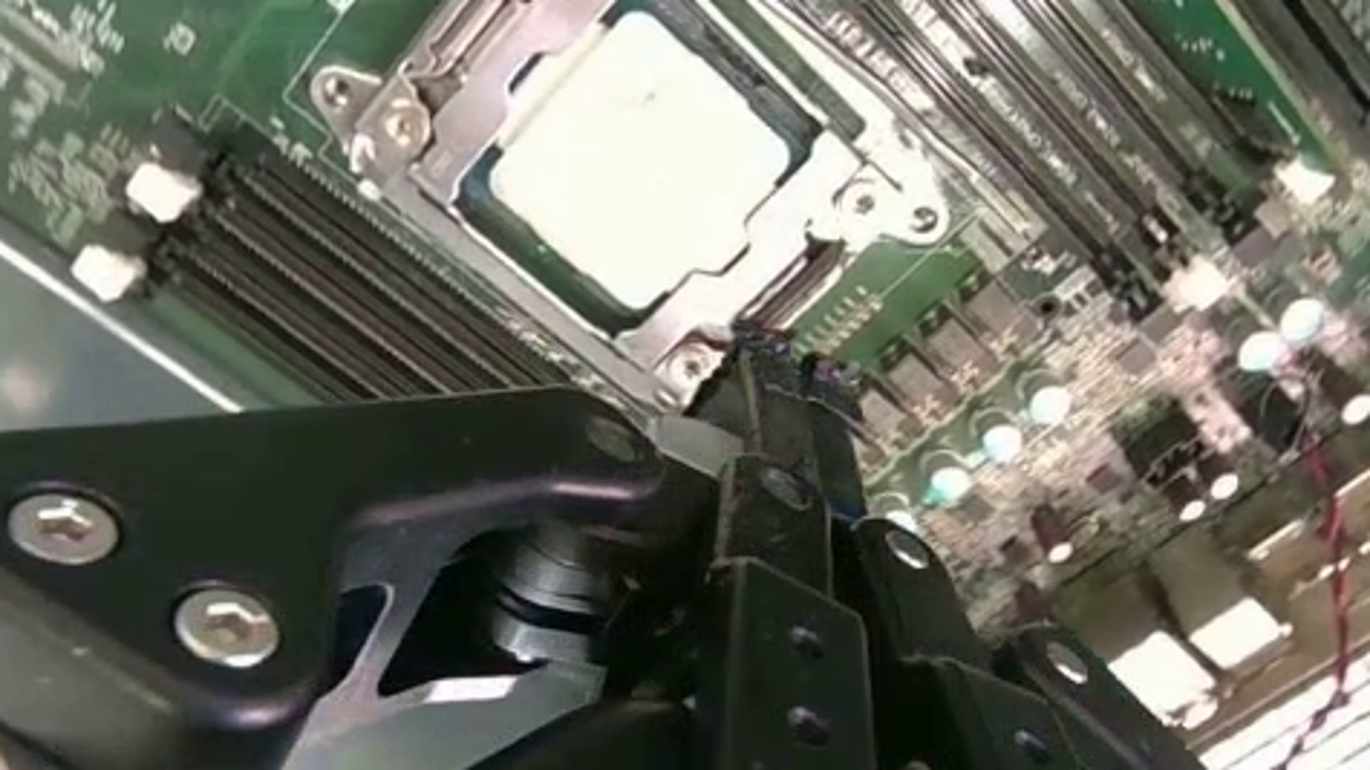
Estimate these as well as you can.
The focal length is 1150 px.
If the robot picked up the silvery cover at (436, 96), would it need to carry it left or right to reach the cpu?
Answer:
Right.
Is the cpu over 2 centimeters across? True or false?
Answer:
True.
